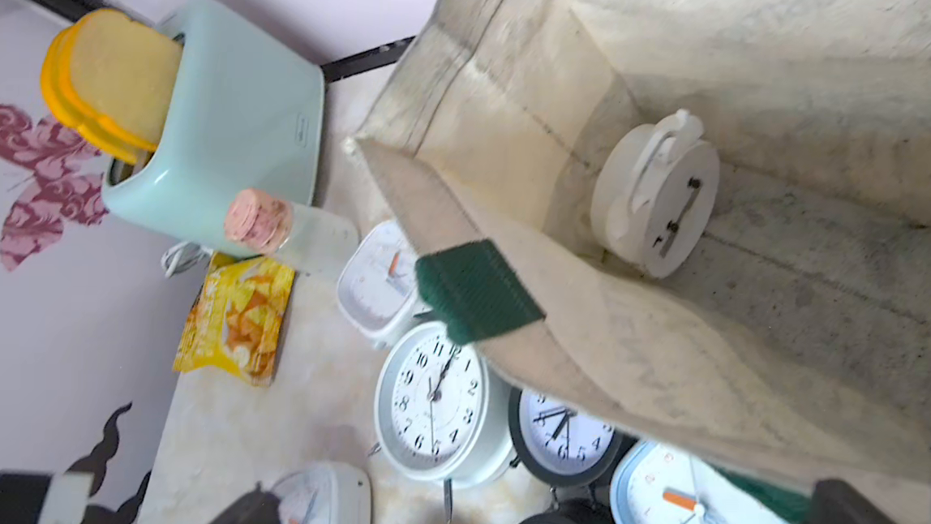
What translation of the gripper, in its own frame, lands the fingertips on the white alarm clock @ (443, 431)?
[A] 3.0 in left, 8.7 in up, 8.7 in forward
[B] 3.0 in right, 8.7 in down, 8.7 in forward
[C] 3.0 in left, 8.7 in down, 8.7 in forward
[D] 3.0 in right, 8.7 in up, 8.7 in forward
C
